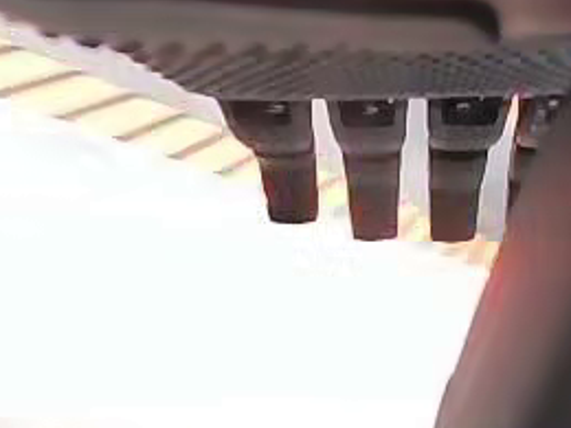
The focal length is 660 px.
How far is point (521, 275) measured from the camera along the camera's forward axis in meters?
0.07

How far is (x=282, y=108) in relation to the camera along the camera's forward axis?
5.09 inches

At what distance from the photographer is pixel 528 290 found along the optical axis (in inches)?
2.69

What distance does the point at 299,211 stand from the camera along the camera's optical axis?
0.562ft

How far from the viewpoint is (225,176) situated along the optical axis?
79.9 cm

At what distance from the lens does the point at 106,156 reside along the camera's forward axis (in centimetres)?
70.9

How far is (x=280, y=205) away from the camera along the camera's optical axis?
6.64 inches

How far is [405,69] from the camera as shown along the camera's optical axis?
7.9 centimetres

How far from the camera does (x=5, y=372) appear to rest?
0.55 metres

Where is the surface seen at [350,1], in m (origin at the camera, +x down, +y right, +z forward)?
(-0.019, 0.006, 0.060)
